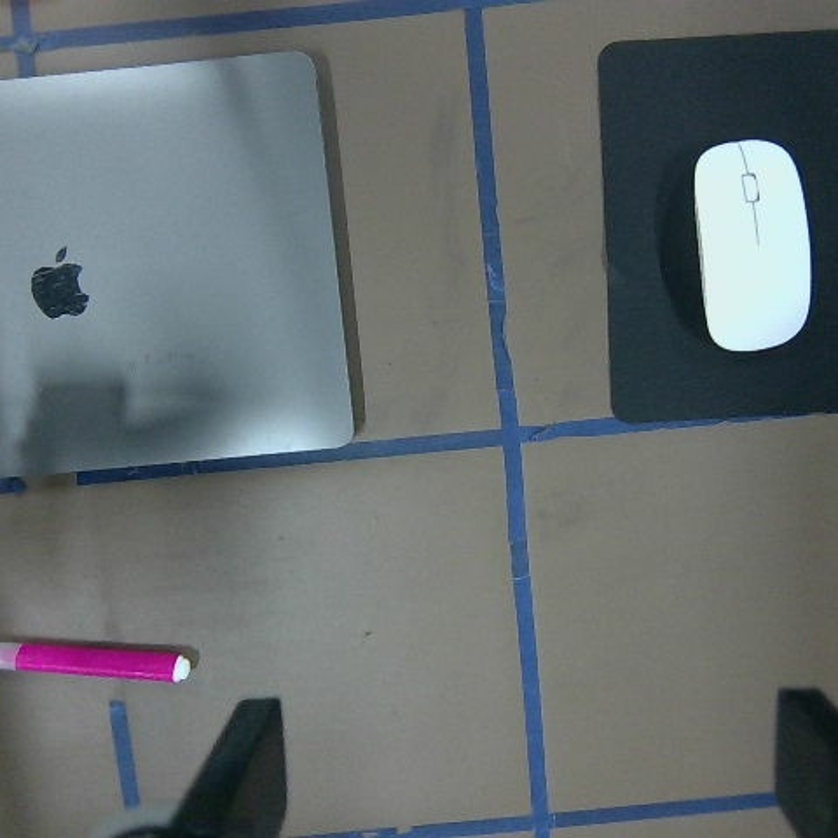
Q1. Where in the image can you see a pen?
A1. column 75, row 664

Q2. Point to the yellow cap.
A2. Can't see any yellow cap

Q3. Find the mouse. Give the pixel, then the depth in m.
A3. column 751, row 245, 0.427 meters

